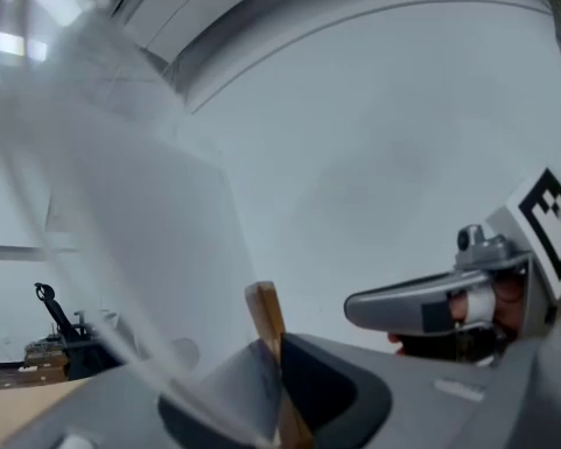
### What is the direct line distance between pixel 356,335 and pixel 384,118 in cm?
59.2cm

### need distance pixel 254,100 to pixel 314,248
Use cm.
68.3cm

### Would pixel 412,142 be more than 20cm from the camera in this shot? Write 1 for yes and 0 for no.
1

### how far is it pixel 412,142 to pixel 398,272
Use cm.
33.2cm

